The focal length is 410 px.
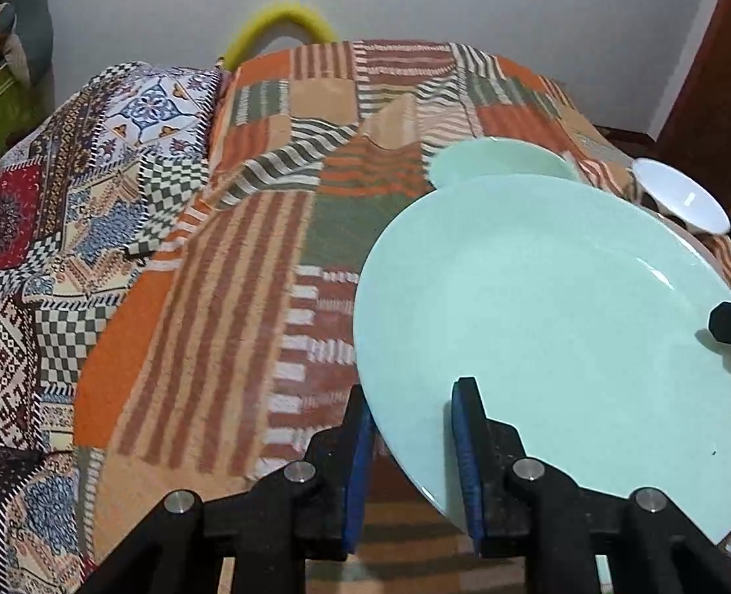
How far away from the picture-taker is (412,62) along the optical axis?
67.7 cm

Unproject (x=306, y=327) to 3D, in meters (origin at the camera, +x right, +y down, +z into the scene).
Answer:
(-0.044, 0.023, 0.299)

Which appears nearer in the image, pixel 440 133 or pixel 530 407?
pixel 530 407

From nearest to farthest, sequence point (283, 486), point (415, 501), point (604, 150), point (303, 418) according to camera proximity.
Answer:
point (283, 486) → point (415, 501) → point (303, 418) → point (604, 150)

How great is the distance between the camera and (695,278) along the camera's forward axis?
0.15 meters

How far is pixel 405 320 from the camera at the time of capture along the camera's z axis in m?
0.13

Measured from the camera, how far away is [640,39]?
1385 mm

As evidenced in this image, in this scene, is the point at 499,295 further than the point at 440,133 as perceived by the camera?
No

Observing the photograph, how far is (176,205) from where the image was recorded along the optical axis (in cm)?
48.9

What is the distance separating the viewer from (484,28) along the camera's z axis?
131.6 centimetres

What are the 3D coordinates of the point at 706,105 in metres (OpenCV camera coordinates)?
(1.792, -1.043, 1.404)

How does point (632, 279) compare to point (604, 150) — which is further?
point (604, 150)

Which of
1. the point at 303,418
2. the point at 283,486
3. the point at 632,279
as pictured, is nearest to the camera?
the point at 283,486

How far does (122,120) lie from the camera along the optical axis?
522mm

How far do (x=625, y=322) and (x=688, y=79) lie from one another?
2.44 meters

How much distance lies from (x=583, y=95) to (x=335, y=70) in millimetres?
1640

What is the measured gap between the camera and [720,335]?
13.1 cm

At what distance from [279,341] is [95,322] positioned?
0.29 metres

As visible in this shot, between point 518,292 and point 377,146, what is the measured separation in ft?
1.24

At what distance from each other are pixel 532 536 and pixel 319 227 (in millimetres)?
338

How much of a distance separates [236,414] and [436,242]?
0.602ft

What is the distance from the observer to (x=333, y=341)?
0.954 feet

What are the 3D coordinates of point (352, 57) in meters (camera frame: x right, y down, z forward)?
(-0.036, -0.452, 0.674)
